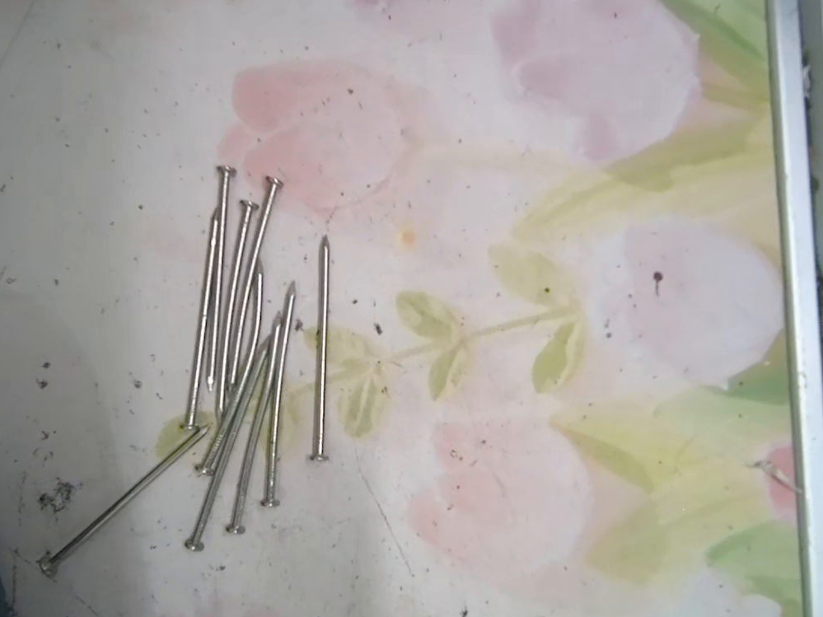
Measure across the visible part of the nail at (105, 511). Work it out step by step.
Actual span ≈ 7.2 cm
Edges: (42, 571), (198, 426)
Span in pixels = √((198 − 42)² + (571 − 426)²) = 213 px
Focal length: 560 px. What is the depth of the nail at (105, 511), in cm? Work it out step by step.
Depth = focal length × actual span / span in pixels = 560 × 7.2 / 213 = 18.9 cm
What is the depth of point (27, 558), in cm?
20.0
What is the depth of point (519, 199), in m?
0.202
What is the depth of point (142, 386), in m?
0.201
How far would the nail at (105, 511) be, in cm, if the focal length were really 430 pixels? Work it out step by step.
Depth = focal length × actual span / span in pixels = 430 × 7.2 / 213 = 14.5 cm
